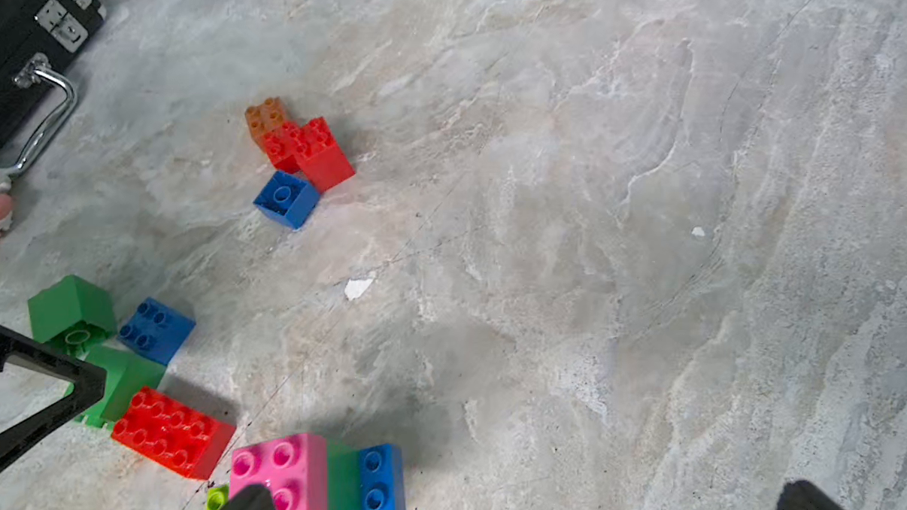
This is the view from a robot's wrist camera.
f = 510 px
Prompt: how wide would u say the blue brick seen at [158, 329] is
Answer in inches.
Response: The width across the blue brick seen at [158, 329] works out to 1.5 in.

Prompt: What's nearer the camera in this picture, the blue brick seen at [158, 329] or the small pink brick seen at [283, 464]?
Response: Looking at the blue brick seen at [158, 329] and the small pink brick seen at [283, 464], what sits nearer the lens is the small pink brick.

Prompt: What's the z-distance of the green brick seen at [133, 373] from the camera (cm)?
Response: The green brick seen at [133, 373] is at a depth of 32.6 cm.

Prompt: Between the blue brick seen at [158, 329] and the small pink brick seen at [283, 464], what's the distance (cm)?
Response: The 3D distance between the blue brick seen at [158, 329] and the small pink brick seen at [283, 464] comes to 20.0 cm.

